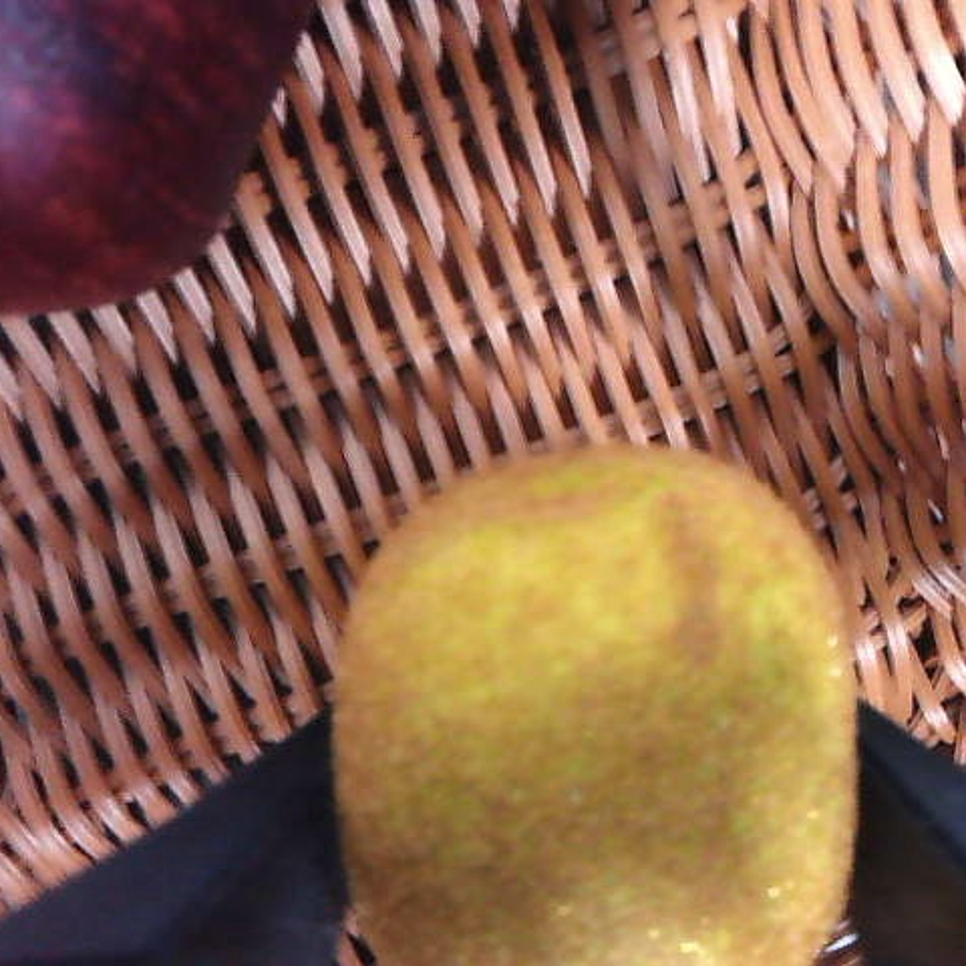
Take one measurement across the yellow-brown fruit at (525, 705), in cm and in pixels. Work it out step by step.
Physical span ≈ 5.0 cm
Edge pixels: (335, 705), (856, 705)
Span in pixels = 856 - 335 = 521 px
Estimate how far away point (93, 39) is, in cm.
7.0
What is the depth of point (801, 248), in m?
0.12
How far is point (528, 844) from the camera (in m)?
0.08
